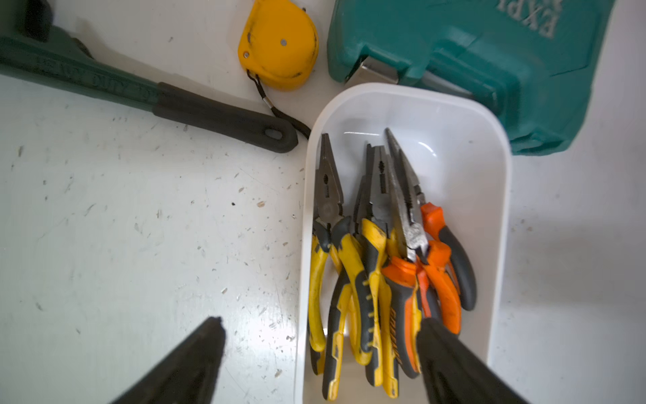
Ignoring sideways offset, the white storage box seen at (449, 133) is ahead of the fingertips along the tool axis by 14 cm.
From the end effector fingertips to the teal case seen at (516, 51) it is 25 cm.
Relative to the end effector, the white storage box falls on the right.
